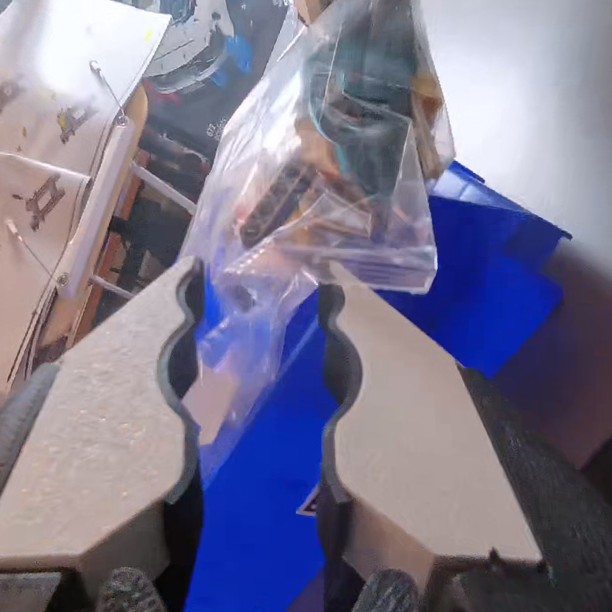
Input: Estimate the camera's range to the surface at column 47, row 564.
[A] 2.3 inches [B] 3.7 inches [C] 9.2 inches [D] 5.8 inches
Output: A
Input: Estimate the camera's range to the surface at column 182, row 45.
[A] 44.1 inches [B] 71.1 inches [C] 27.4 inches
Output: C
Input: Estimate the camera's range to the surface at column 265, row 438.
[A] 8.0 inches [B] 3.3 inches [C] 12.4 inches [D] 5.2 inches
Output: A
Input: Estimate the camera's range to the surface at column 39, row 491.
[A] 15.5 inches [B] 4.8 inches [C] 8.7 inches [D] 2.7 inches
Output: D
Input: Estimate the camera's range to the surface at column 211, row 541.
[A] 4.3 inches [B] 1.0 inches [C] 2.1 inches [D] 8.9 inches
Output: D
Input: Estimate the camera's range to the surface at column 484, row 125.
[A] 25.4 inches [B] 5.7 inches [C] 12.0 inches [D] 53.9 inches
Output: C
